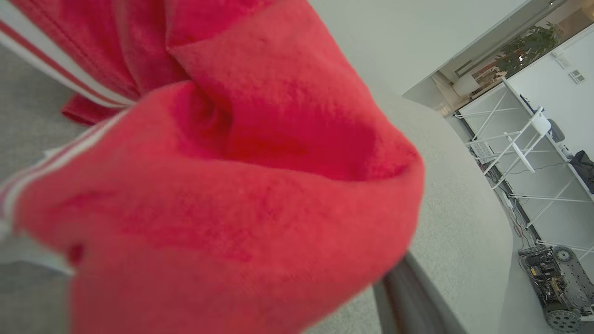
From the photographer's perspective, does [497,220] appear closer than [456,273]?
No

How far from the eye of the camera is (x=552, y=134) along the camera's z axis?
2403 mm

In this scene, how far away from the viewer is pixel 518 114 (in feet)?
9.092

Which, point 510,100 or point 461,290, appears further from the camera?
point 510,100

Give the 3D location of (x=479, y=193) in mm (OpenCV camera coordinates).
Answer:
(419, 62, 512)

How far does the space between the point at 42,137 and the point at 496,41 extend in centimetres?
505.5

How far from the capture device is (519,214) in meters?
2.545

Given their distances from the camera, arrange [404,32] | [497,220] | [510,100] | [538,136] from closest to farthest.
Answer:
[497,220], [404,32], [538,136], [510,100]

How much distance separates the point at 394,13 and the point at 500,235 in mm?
612

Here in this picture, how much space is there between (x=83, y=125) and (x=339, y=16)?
621 mm

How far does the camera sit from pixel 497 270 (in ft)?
1.237

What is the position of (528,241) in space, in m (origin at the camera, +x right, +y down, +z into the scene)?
(2.422, 0.787, 2.276)

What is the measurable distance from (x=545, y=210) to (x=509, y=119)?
118.2 cm

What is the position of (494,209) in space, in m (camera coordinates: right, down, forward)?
(0.484, 0.104, 0.542)

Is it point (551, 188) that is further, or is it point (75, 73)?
point (551, 188)

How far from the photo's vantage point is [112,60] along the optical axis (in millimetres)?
87

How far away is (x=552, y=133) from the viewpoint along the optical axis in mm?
2403

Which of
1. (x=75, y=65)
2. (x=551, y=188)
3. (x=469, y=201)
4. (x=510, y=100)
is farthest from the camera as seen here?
(x=510, y=100)

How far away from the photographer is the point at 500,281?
1.228 ft

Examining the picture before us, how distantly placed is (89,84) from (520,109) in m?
4.001

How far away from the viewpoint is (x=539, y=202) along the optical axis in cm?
247.0

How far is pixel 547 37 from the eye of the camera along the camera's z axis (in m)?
2.917

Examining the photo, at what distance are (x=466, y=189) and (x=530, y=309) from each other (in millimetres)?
1886
